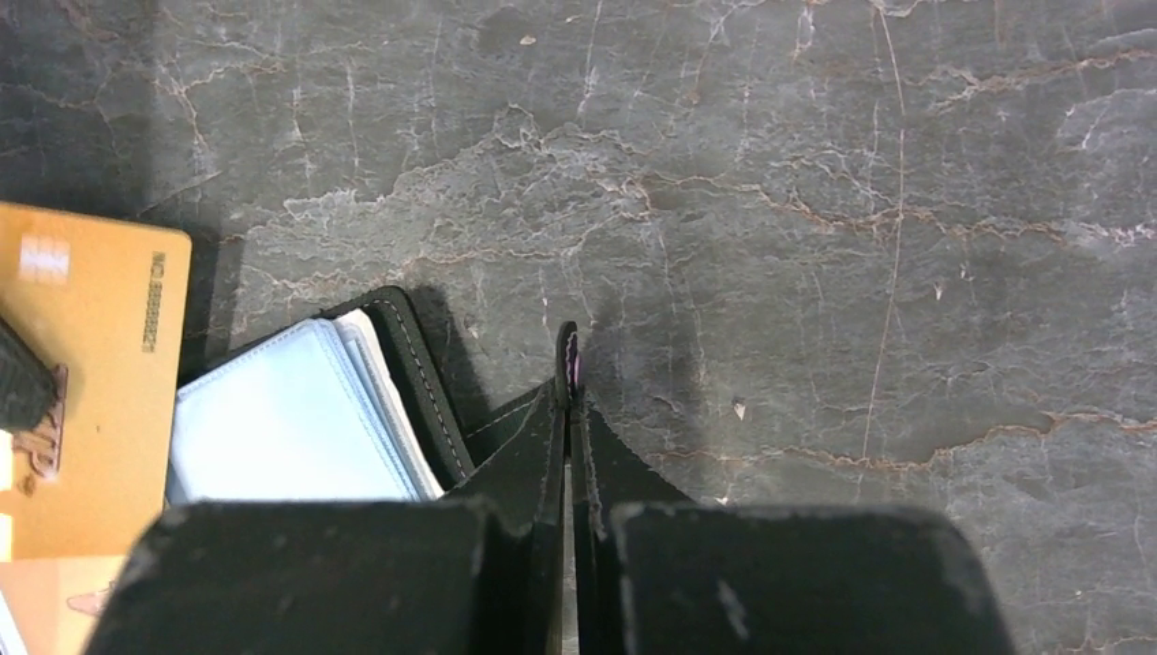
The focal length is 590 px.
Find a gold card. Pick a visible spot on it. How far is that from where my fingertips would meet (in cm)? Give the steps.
Where the fingertips would meet: pixel (569, 396), depth ~ 15.0 cm
Gold card: pixel (94, 272), depth ~ 14.5 cm
Ahead = object depth - fingertip depth = 14.5 - 15.0 = -0.5 cm
Right of the fingertips ~ -11.8 cm
Down from the fingertips ~ -3.1 cm
Total distance = sqrt(ahead**2 + right**2 + down**2) = sqrt((-0.5)**2 + (-11.8)**2 + (-3.1)**2) = 12.2 cm
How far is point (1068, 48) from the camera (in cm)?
14.0
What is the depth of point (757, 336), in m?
0.150
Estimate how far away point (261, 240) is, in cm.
15.9
